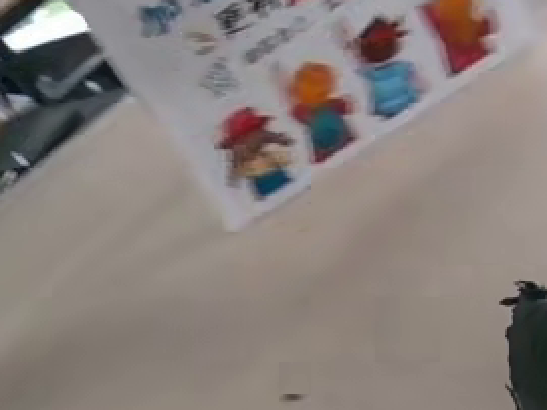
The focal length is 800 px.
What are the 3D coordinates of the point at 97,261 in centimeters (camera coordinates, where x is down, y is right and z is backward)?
(3.0, -9.3, -41.2)

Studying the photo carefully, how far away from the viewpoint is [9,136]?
3.386ft

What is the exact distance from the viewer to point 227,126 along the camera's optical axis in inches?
13.50

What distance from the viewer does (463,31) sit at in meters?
0.354

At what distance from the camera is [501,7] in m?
0.355

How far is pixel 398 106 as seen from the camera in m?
0.359

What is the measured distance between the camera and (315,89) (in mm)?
347

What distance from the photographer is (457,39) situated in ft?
1.164

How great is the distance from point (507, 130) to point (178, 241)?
153mm

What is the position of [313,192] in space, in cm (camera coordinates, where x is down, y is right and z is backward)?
(-0.5, 1.6, -34.8)

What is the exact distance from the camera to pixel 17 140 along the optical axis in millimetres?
988

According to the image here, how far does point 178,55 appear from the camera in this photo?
328mm

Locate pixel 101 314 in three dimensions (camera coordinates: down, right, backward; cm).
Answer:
(5.1, -8.0, -36.2)

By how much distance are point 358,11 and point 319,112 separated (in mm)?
44
